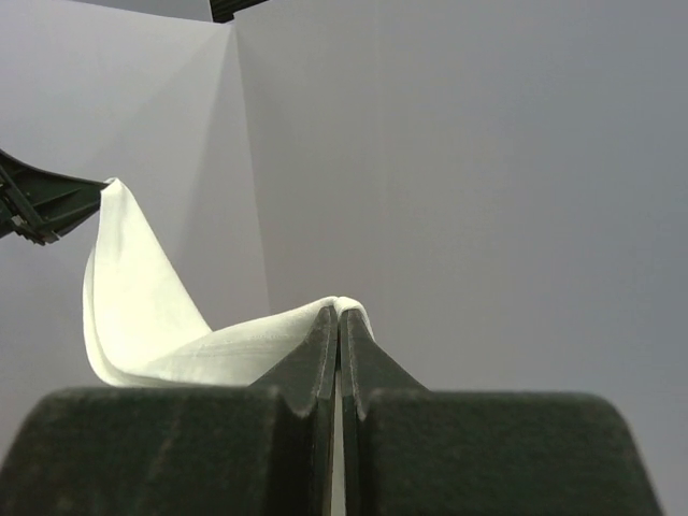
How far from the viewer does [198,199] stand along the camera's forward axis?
942mm

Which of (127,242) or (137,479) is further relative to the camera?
(127,242)

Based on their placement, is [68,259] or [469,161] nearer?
[469,161]

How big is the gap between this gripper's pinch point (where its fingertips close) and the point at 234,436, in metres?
0.118

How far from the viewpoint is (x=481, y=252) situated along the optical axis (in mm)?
693

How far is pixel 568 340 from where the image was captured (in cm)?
63.3

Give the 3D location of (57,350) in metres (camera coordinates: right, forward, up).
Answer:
(-0.538, 0.783, -0.165)

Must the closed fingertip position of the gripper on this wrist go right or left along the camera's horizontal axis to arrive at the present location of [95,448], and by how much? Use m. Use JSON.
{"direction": "left", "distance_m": 0.017}

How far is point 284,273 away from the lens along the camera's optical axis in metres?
1.069

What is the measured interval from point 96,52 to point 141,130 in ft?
0.484

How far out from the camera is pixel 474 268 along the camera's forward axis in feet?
2.328

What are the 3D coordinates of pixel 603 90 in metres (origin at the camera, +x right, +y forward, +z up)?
(0.325, 0.524, 0.216)

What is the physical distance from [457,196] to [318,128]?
33.5cm

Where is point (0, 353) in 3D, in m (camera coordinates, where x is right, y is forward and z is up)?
(-0.593, 0.719, -0.156)

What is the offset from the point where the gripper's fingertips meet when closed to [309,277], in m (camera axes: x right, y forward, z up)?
(-0.083, 0.860, -0.017)

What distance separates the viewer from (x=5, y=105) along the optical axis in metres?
0.672

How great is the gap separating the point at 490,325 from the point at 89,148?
2.573ft

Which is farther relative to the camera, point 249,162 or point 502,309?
point 249,162

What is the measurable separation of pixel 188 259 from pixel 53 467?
0.979 meters

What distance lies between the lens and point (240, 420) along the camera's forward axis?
33 mm

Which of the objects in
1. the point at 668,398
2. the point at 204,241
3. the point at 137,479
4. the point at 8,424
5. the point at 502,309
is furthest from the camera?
the point at 204,241

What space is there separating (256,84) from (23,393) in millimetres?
772

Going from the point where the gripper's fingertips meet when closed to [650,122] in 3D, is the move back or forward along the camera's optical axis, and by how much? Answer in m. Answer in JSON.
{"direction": "forward", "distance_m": 0.350}

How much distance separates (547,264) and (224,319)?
2.461 feet

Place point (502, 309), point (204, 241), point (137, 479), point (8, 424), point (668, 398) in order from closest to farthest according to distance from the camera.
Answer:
1. point (137, 479)
2. point (668, 398)
3. point (502, 309)
4. point (8, 424)
5. point (204, 241)

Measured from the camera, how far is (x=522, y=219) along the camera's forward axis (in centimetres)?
63.4

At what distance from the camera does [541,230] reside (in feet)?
2.031
